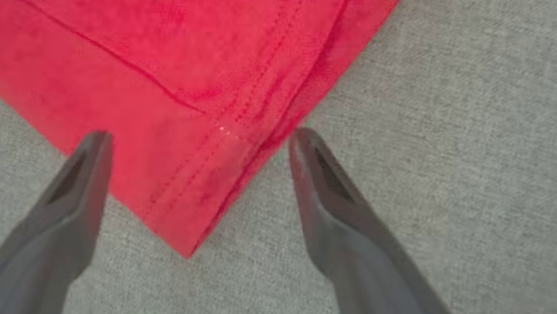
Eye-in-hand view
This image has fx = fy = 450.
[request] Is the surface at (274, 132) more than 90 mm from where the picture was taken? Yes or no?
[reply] Yes
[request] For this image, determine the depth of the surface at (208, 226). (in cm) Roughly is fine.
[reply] 14 cm, roughly.
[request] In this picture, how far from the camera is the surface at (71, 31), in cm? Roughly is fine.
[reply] That's 14 cm.
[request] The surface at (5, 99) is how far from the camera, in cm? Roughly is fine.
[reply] I'd estimate 15 cm.
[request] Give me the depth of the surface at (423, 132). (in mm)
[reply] It's 130 mm away.
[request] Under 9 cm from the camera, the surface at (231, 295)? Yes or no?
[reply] No
